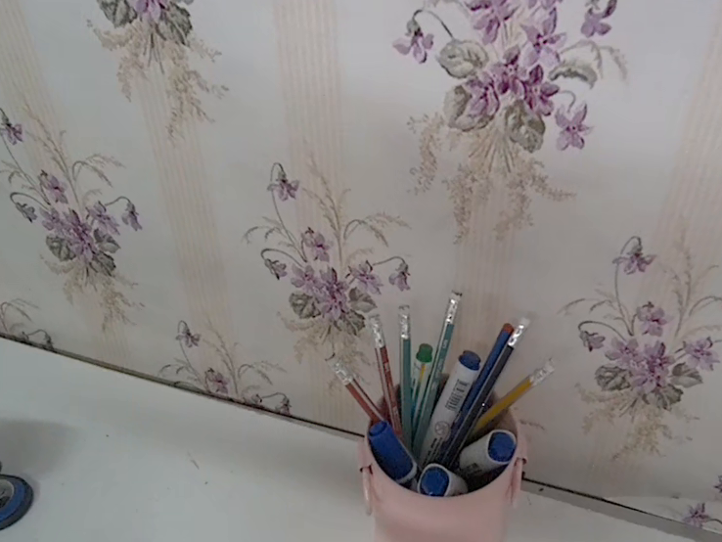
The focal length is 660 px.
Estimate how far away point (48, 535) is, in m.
0.469
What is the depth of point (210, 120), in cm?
42.5
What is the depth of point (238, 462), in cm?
51.8
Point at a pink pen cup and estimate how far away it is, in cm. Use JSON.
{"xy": [435, 537], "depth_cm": 39.8}
